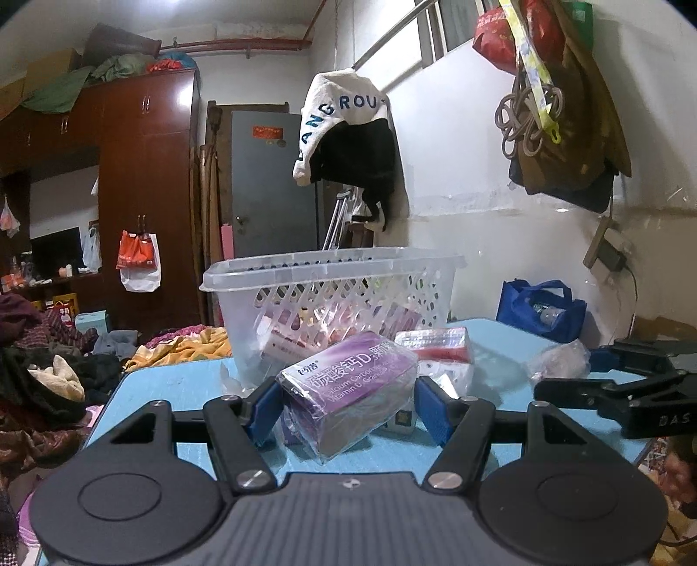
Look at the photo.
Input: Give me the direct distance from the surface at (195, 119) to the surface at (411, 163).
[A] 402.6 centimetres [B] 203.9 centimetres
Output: B
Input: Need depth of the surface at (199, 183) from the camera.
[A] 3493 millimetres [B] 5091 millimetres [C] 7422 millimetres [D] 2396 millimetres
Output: D
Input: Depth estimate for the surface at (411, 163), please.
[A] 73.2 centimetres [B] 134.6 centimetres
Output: B
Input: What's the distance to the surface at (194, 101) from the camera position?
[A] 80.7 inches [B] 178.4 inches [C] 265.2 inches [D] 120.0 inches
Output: A
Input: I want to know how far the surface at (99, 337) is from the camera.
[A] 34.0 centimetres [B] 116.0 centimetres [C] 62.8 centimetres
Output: B
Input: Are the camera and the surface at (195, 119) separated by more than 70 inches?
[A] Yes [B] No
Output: A
